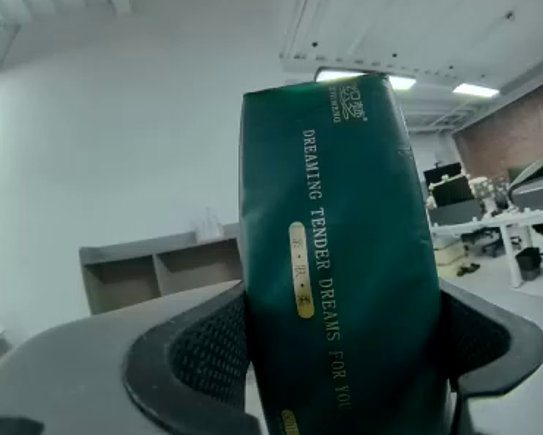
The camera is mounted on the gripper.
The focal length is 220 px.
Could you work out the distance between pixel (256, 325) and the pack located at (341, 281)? Approximately 42 millimetres
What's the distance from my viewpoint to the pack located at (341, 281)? Approximately 88 millimetres
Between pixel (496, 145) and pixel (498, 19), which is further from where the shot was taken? Pixel (496, 145)
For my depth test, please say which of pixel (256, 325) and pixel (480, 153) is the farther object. Pixel (480, 153)
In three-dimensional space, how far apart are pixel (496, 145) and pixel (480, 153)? Approximately 445 millimetres
